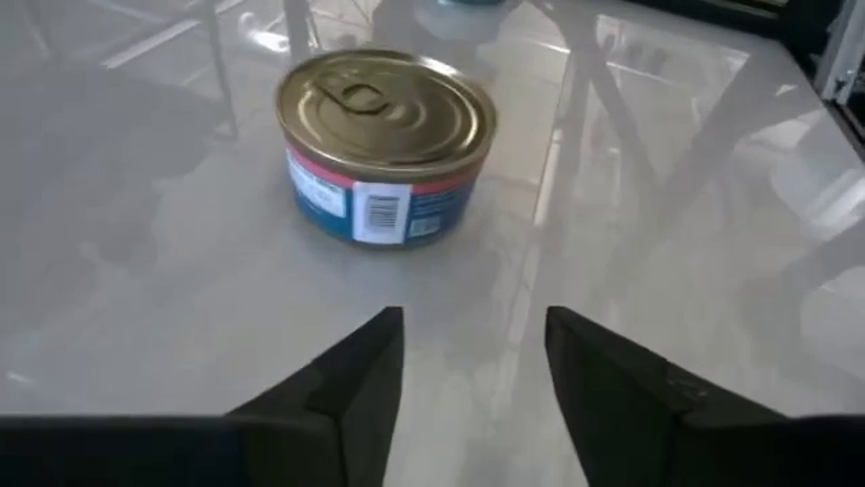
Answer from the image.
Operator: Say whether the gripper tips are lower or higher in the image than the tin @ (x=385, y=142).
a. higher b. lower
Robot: b.
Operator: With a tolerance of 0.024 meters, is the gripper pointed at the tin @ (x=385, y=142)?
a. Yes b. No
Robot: b.
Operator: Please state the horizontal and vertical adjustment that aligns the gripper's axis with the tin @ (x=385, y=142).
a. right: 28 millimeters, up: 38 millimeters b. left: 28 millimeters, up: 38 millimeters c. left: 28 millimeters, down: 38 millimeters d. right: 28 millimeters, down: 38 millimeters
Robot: b.
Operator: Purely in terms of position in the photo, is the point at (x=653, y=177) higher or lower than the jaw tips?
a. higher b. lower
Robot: a.
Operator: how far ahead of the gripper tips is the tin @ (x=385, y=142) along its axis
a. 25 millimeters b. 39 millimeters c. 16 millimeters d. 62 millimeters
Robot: d.
